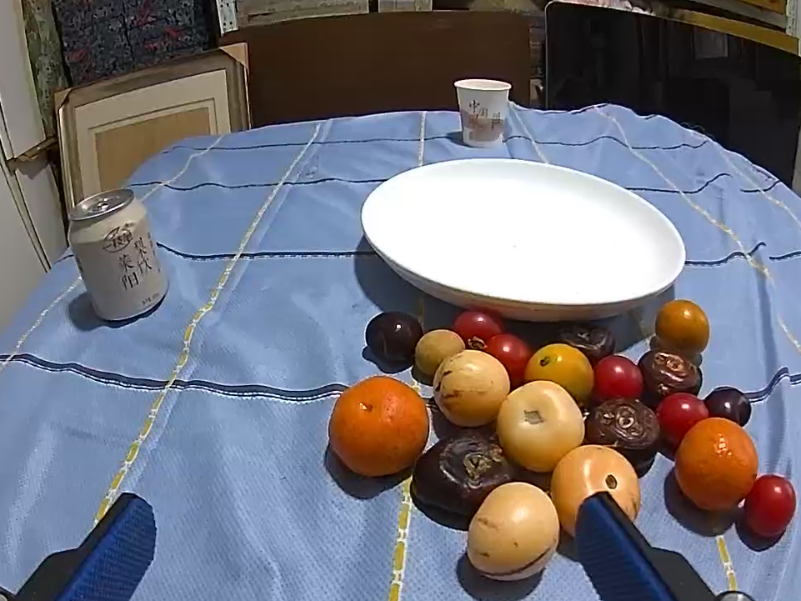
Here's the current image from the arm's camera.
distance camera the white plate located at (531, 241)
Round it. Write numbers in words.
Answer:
forty centimetres
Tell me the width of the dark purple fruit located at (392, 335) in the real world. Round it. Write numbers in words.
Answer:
three centimetres
